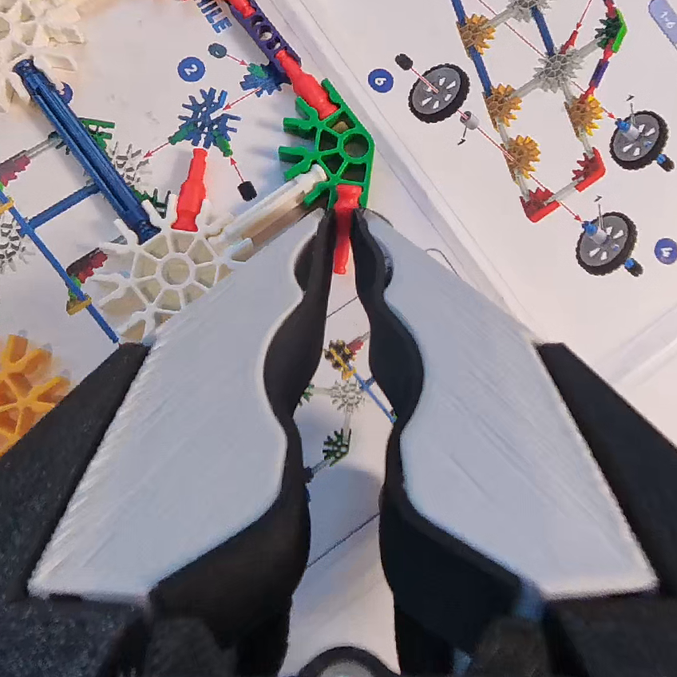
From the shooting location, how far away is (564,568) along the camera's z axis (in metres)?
0.067

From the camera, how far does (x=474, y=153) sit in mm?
163

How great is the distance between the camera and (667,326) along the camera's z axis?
0.161 m

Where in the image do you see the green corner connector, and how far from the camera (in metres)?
[333, 150], 0.157 metres

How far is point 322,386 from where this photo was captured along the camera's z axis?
0.157m

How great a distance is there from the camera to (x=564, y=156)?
164mm

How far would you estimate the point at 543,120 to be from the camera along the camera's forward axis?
16.5 cm

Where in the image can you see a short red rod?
(341,245)

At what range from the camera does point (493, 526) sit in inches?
2.79

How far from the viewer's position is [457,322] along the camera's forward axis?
99mm
